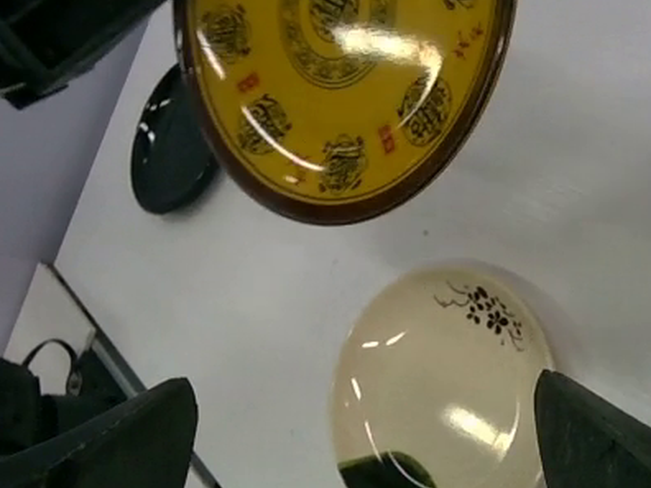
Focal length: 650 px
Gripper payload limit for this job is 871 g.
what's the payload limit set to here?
The payload limit is 871 g.
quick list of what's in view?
patterned yellow dish, cream floral plate, small dark oval dish, gripper fingers
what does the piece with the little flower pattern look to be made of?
glazed ceramic
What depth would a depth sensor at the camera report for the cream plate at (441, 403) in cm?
The camera is 35.5 cm from the cream plate at (441, 403).
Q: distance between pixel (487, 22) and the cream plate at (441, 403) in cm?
It comes to 22.7 cm.
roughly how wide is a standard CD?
about 12 cm
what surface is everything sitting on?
a plain white tabletop
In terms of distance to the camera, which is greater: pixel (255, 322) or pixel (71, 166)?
Pixel (71, 166), I'd say.
